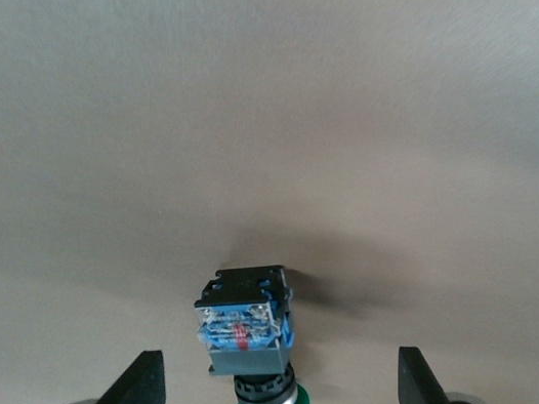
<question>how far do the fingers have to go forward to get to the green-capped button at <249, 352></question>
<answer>About 0.008 m</answer>
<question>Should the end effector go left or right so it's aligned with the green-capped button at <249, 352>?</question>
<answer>Left</answer>
